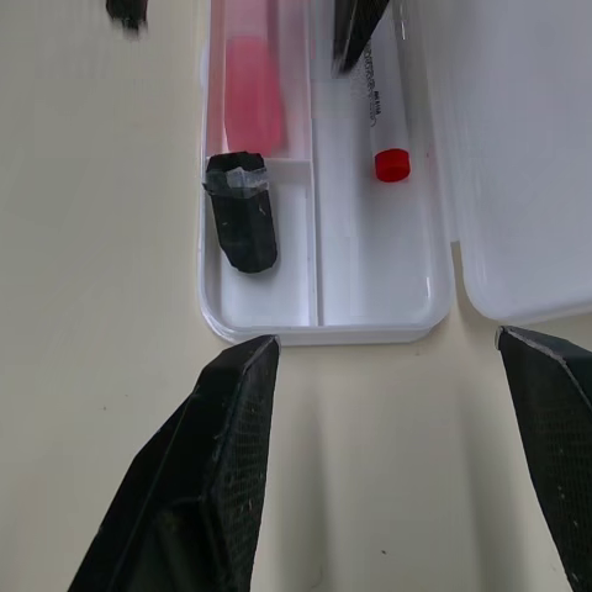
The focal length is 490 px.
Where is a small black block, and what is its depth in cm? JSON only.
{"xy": [241, 210], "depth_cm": 15.6}
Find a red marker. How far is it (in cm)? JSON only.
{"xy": [381, 117], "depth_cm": 18.6}
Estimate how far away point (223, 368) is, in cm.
8.0
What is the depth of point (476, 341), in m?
0.17
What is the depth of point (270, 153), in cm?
17.5
